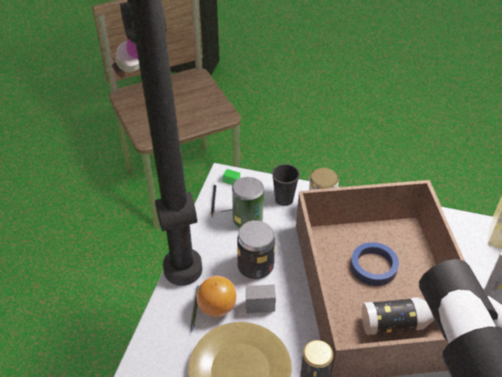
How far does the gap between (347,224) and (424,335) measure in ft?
1.06

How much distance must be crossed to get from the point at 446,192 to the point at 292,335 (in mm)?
1787

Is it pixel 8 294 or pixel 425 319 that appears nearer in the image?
pixel 425 319

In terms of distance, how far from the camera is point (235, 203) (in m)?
1.42

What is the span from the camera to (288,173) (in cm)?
151.3

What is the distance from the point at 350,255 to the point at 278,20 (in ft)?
9.02

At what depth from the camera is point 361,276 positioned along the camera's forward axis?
135.0 centimetres

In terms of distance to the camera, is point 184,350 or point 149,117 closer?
point 149,117

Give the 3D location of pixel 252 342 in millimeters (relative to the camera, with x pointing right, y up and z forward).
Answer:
(2, -307, 1253)

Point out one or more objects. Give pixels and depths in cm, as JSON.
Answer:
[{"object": "block", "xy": [230, 176], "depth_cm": 155.6}, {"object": "pen", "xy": [194, 311], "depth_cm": 130.2}]

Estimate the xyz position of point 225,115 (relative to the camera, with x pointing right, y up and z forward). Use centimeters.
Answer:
(-10.2, 29.3, 250.3)

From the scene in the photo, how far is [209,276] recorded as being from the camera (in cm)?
137.6

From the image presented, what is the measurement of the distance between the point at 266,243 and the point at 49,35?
2.95 metres

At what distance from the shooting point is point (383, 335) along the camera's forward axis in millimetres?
1268

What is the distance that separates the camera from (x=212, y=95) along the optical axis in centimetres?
259.4

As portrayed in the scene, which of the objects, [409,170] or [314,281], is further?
[409,170]

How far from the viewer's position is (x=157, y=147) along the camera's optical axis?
112.3cm

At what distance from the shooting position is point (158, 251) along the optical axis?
260.0cm
